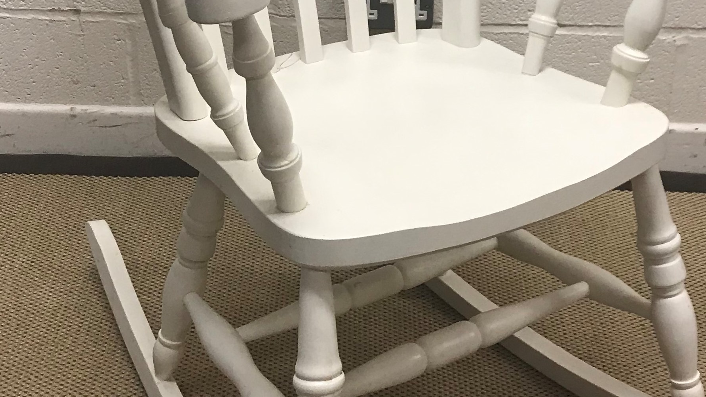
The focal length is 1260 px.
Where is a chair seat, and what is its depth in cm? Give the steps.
Pixel: (426, 149)
Edge pixels: (176, 153), (664, 129)
Span in the image = √((664 - 176)² + (153 - 129)²) = 489 px
True span ≈ 44.9 cm
Distance = focal length · true span / span in the image = 1260 · 44.9 / 489 = 115.7 cm
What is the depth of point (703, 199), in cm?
177.2
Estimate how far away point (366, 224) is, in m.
1.033
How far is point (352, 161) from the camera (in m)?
1.135
